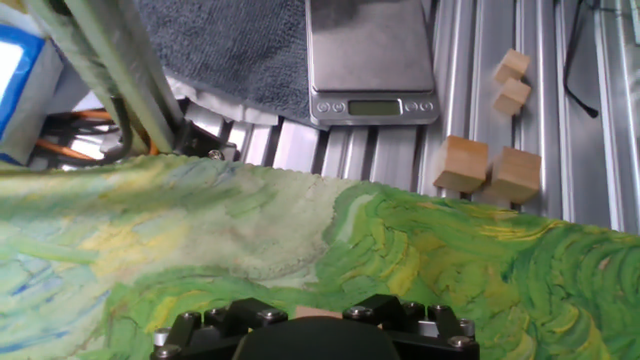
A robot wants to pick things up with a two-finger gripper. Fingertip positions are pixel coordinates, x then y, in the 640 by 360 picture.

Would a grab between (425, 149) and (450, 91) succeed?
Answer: No

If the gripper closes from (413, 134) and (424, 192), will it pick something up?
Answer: No

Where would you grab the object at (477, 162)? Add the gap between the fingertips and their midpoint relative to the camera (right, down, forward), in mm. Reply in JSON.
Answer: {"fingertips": [[442, 200], [470, 138]], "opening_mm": 63, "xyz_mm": [107, -5, 362]}

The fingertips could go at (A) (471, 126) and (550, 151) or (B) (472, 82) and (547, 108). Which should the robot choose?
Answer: B

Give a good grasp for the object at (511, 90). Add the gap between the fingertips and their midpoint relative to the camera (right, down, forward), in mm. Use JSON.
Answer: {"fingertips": [[486, 88], [531, 111]], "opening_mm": 43, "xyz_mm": [162, -66, 395]}

